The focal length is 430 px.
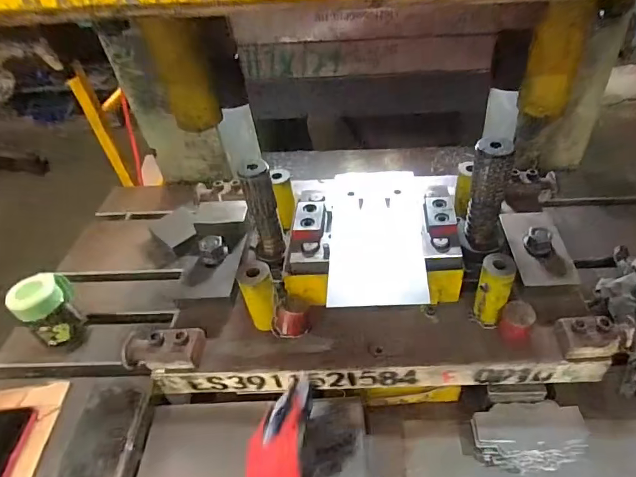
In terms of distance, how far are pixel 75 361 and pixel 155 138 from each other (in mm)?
478

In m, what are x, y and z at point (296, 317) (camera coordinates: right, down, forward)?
(-0.025, 0.104, 0.572)

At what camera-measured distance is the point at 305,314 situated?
22.53 inches

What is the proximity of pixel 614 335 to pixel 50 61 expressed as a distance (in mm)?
608

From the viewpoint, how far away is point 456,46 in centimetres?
34.9

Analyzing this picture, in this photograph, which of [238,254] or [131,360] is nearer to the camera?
[131,360]

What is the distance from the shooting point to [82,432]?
20.72 inches

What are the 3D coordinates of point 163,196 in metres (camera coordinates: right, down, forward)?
(-0.355, -0.098, 1.069)

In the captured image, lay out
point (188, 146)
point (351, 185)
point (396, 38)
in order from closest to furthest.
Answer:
point (396, 38)
point (351, 185)
point (188, 146)

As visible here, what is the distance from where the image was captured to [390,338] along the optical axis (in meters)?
0.553

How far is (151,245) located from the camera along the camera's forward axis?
3.107 ft

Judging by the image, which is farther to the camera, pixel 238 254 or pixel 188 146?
pixel 188 146

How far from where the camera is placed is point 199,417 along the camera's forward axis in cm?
54.0

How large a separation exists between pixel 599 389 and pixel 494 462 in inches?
8.29

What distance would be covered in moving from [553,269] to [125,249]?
2.822 ft

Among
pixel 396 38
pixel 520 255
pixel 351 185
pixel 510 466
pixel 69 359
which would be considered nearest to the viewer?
pixel 396 38

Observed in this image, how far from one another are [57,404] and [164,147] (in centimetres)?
55.1

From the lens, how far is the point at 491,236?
569mm

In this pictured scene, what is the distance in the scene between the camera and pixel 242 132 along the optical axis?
3.884 feet

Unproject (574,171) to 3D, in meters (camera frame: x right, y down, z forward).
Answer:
(0.635, -0.165, 0.992)

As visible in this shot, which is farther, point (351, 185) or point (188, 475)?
point (351, 185)

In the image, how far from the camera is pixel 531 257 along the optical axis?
23.32 inches

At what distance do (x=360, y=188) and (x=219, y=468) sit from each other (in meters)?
0.417
